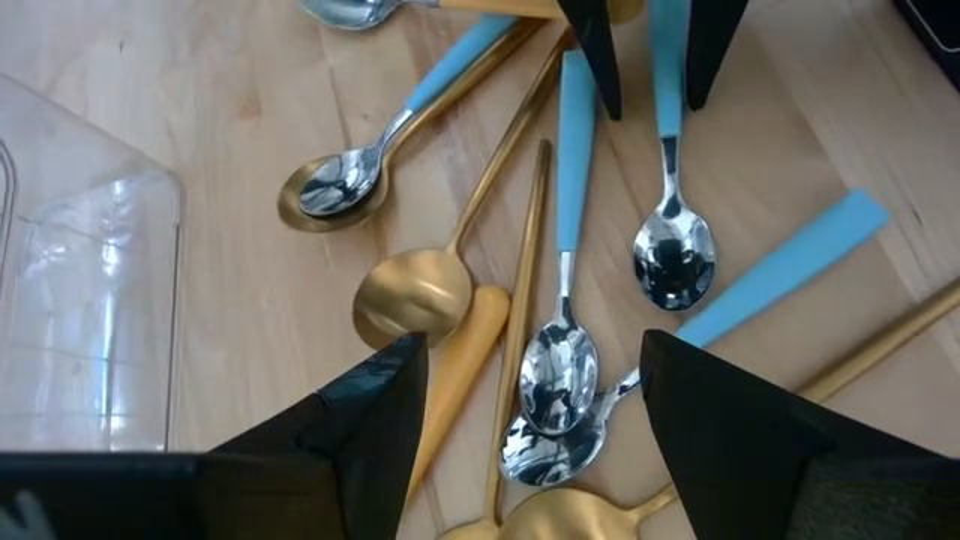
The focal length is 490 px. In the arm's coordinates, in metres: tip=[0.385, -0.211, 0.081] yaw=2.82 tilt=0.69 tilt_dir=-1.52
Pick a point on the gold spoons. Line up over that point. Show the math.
Gold spoons: at (413, 293)
Where the gripper would land: (571, 382)
Gap right in the image ≈ -0.060 m
Gap up in the image ≈ 0.037 m
Image right, in the arm's axes = (cos(yaw), sin(yaw)) = (cos(2.82), sin(2.82)) = (-0.949, 0.316)
Image up, in the arm's axes = (-sin(yaw), cos(yaw)) = (-0.316, -0.949)
Move = gap right · image right + gap up · image up = -0.060 · (-0.949, 0.316) + 0.037 · (-0.316, -0.949) = (0.045, -0.054) m
Target = tip + move = (0.385, -0.211) + (0.045, -0.054) = (0.430, -0.265) m
Length of the move = √(0.045² + (-0.054)²) = 0.070 m
Lined up to begin with (within 0.02 m)? 0.070 ≥ 0.02, so no
